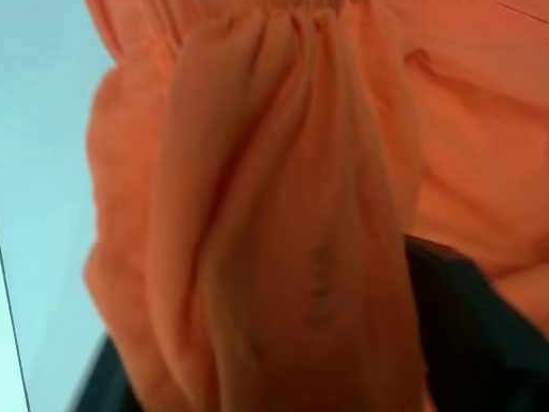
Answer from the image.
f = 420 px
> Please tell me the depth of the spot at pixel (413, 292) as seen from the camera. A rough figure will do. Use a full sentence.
The z-distance from the camera to the spot at pixel (413, 292) is 8 cm.
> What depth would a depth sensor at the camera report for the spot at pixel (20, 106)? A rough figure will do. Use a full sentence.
The z-distance from the camera to the spot at pixel (20, 106) is 28 cm.
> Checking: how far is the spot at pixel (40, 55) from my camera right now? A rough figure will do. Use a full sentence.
In camera coordinates, the spot at pixel (40, 55) has a depth of 29 cm.
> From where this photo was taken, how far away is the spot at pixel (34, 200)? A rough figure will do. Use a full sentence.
The spot at pixel (34, 200) has a depth from the camera of 26 cm.
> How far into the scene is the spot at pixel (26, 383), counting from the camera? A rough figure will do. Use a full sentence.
The distance between the lens and the spot at pixel (26, 383) is 24 cm.
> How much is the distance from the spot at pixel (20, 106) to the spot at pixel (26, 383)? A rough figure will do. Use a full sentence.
The distance from the spot at pixel (20, 106) to the spot at pixel (26, 383) is 18 cm.
